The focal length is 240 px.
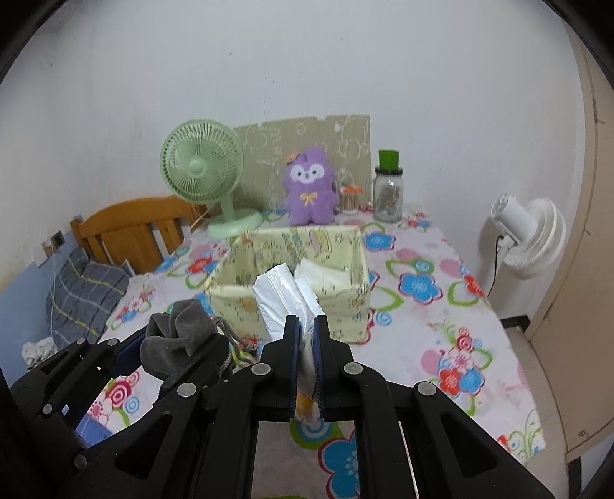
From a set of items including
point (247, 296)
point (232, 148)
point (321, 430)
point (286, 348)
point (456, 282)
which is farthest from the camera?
point (232, 148)

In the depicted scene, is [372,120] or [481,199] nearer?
[372,120]

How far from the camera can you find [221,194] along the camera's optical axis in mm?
538

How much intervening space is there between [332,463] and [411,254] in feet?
1.333

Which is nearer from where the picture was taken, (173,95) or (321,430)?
(321,430)

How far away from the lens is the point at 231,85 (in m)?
0.532

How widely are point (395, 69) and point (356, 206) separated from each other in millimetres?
440

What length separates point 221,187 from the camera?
0.521 metres

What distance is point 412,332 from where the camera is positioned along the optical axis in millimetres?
295

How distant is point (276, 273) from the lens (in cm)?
13.7

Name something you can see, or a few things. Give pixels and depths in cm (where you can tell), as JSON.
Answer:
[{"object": "white fan", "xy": [529, 236]}, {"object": "yellow cartoon-print fabric bin", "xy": [345, 303], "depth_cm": 25.0}, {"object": "table", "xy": [479, 307], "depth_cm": 30.6}, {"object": "white plastic-wrapped pack", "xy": [286, 303], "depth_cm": 13.2}]

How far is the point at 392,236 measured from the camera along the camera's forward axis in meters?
0.523

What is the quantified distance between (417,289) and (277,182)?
526mm

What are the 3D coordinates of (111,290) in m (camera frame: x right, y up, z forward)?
(-0.802, -0.115, 0.734)

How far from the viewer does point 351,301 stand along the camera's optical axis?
0.249m

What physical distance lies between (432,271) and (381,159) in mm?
298

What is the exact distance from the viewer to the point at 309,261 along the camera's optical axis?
362 millimetres

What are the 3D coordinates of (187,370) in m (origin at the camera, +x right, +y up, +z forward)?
(-0.055, -0.050, 0.093)
